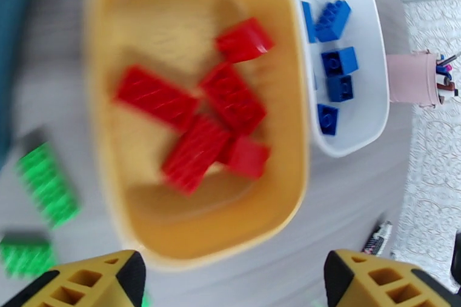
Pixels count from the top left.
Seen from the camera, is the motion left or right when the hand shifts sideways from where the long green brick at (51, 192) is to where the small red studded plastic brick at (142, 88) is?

Right

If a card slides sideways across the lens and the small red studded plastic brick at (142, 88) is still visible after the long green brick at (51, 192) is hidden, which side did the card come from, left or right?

Left

